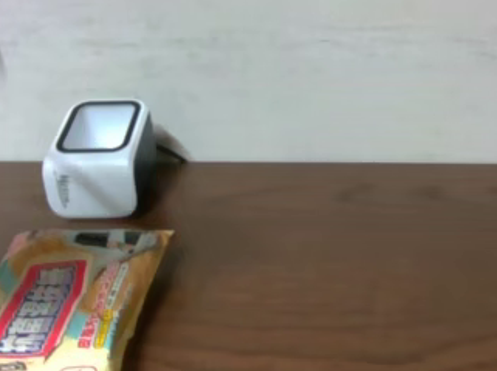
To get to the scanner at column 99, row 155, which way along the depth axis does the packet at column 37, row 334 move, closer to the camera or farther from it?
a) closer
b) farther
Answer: b) farther
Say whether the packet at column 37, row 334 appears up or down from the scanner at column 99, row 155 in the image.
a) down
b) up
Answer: a) down
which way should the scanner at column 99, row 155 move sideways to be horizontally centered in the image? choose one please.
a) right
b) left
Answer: a) right
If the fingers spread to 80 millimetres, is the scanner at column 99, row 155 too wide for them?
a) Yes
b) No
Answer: a) Yes
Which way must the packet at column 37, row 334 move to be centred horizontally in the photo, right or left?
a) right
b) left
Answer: a) right
